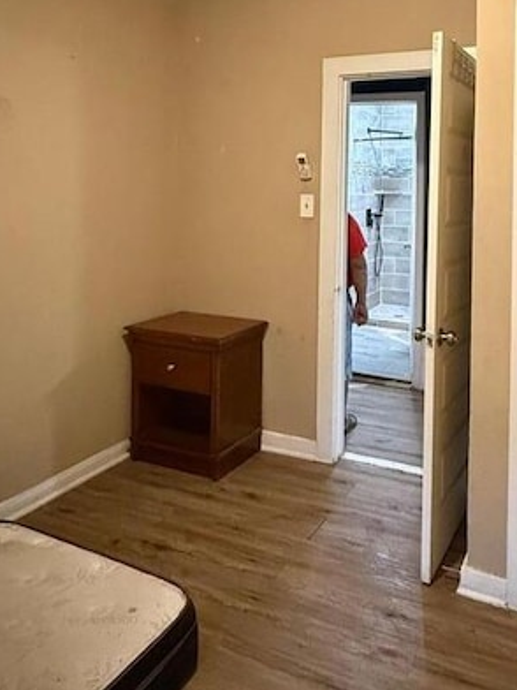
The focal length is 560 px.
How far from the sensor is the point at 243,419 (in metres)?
3.20

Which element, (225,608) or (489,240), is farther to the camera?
(225,608)

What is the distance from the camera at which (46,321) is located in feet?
9.15

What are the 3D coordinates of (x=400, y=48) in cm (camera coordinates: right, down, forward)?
(68, -145, 240)

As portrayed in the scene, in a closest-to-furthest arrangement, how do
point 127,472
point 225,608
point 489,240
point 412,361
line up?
point 489,240 → point 225,608 → point 127,472 → point 412,361

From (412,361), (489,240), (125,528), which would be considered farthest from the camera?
(412,361)

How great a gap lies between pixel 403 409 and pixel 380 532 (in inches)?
58.3

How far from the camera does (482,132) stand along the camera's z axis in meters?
1.71

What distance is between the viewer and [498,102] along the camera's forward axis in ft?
5.46

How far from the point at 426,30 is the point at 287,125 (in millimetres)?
877

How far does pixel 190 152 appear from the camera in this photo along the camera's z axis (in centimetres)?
320

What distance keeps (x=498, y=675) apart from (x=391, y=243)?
413 cm

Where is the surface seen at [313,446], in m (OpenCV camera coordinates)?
(0.33, 0.48, 3.21)

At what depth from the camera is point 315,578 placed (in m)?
2.34

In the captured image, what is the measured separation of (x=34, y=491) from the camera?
2927 mm

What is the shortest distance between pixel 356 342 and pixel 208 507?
2842mm

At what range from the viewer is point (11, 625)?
1.95 meters

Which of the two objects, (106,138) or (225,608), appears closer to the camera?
(225,608)

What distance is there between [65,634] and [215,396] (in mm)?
1224

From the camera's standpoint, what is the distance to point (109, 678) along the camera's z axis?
5.75 ft

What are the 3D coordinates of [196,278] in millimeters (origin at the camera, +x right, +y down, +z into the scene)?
(-342, -434, 3387)

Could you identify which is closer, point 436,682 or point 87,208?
point 436,682

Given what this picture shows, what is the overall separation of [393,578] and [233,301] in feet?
5.30
